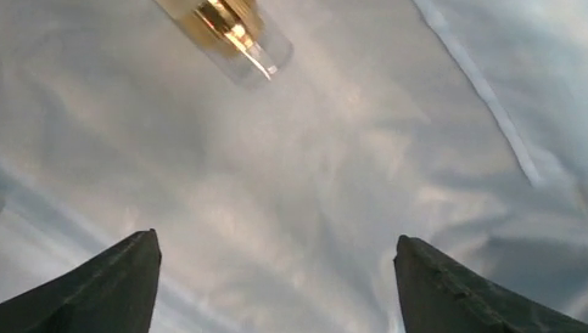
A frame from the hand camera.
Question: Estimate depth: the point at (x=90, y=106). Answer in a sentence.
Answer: The point at (x=90, y=106) appears at a camera distance of 23 centimetres.

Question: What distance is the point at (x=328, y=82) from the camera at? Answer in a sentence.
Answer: Looking through the camera, the point at (x=328, y=82) is about 31 centimetres away.

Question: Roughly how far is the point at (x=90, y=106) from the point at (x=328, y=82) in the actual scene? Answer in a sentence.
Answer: The straight-line distance between the point at (x=90, y=106) and the point at (x=328, y=82) is 14 centimetres.

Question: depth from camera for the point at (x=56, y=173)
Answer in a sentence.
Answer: The z-distance from the camera to the point at (x=56, y=173) is 23 centimetres.

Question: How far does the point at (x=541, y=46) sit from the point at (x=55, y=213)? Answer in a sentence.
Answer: From the point at (x=55, y=213) to the point at (x=541, y=46) it is 24 centimetres.

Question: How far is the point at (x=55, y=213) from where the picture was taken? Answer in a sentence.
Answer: Looking through the camera, the point at (x=55, y=213) is about 23 centimetres away.

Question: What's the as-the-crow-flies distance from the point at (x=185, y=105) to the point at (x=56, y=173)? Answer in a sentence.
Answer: The actual distance between the point at (x=185, y=105) and the point at (x=56, y=173) is close to 7 centimetres.

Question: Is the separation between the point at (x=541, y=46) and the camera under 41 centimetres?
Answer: yes

